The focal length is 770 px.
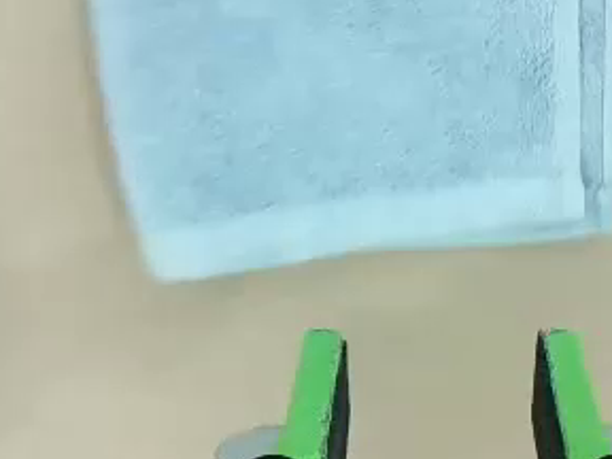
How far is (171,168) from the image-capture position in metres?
0.270

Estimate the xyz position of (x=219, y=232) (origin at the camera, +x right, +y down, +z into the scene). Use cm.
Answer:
(-3.1, 0.1, 27.9)

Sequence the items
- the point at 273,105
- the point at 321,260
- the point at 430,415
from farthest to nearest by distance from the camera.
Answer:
the point at 430,415
the point at 321,260
the point at 273,105

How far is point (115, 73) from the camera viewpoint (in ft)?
0.846

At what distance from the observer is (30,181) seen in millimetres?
278

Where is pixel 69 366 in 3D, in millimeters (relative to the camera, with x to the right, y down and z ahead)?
(-99, 57, 309)

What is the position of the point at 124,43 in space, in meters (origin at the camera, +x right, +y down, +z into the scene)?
(-0.063, -0.062, 0.254)

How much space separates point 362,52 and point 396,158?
39mm

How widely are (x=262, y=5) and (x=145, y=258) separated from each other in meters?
0.104

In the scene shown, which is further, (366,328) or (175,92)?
(366,328)

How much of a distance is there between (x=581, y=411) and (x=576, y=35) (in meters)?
0.162

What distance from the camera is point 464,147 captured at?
0.258 meters

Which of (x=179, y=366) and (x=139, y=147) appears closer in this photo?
(x=139, y=147)

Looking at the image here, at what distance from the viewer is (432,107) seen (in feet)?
0.833

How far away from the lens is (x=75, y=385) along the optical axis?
1.024ft

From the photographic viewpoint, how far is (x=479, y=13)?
240 millimetres

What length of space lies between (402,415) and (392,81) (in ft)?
0.450

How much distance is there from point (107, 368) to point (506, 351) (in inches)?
6.33

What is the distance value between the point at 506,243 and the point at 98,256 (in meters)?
0.153

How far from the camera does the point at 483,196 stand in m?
0.264

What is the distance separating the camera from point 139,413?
0.315 metres

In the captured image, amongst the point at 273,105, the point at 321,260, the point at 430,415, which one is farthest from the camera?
the point at 430,415

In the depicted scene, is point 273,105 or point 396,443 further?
point 396,443
